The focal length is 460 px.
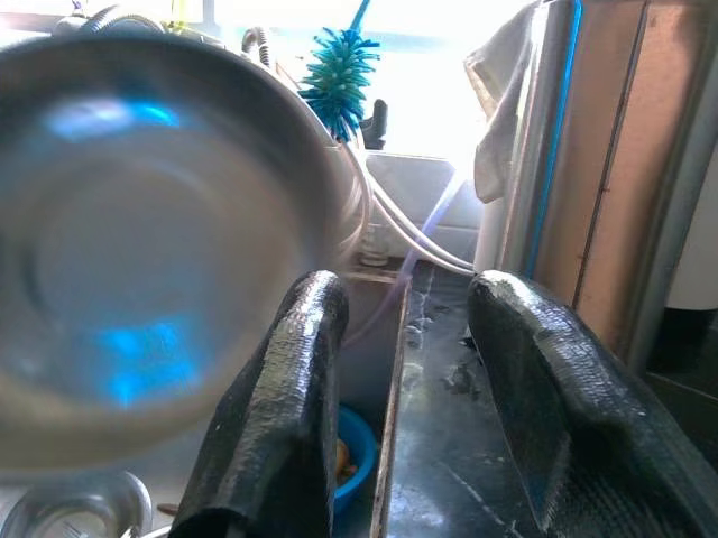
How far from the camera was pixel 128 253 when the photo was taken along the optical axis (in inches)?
6.92

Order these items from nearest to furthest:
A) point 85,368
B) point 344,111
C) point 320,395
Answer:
point 320,395 < point 85,368 < point 344,111

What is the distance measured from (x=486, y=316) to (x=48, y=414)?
5.80 inches

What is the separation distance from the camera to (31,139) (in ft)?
0.575

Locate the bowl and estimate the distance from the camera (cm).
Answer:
(146, 246), 17.7 cm

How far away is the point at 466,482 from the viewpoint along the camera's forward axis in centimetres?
20.9

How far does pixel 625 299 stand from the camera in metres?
0.273

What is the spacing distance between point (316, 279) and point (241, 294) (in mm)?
83

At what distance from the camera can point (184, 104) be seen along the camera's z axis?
190mm

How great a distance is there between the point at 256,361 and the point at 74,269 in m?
0.143

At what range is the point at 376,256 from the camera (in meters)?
0.516

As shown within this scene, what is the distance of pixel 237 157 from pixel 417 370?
192 mm

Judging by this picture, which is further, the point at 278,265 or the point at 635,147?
the point at 635,147

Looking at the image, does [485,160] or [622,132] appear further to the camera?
[485,160]

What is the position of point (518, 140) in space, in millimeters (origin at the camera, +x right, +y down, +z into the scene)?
(104, -79, 288)

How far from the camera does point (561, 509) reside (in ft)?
0.209

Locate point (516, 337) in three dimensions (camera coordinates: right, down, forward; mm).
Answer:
(27, 13, 76)

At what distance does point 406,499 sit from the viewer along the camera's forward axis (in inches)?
7.78
